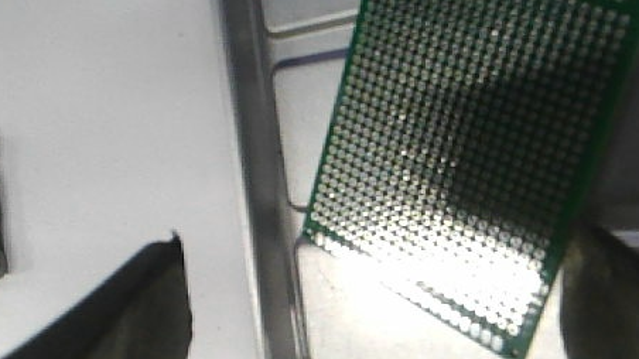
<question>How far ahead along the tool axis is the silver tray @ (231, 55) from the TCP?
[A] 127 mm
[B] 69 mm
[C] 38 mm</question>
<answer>B</answer>
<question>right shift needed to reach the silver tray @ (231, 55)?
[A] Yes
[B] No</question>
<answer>B</answer>
